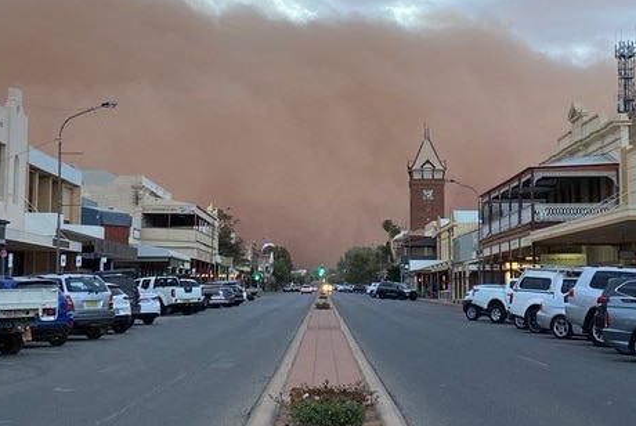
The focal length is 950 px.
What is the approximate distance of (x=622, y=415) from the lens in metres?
12.7

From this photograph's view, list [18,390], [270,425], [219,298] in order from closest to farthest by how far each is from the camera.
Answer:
[270,425] → [18,390] → [219,298]

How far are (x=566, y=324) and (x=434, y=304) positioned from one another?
43.7 meters

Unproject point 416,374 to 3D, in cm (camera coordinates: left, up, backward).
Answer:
(-185, -302, -1799)

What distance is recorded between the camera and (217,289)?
62.9 metres

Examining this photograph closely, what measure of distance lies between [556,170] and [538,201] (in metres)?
15.7

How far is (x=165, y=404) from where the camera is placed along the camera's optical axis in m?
13.5

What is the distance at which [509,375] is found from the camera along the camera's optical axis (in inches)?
704

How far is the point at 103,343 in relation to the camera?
2679 cm

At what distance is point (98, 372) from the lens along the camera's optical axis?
18221 mm

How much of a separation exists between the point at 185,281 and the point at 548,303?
23387 mm

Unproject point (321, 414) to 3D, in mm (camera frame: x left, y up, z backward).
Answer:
(-37, -2155, -10304)

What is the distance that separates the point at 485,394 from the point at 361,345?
11.0 m

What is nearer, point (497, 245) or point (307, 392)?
point (307, 392)

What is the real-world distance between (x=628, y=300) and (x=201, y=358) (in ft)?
31.2

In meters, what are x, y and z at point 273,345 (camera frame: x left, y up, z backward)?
(1.22, -3.59, -26.09)

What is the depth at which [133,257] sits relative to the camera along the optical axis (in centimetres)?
6977

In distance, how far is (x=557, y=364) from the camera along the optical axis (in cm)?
2053

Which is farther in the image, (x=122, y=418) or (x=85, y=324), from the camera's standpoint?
(x=85, y=324)

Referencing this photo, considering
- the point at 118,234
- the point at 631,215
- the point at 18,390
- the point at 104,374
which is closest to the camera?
the point at 18,390

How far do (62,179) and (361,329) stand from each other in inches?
1406

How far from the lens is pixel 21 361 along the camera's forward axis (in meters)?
20.6
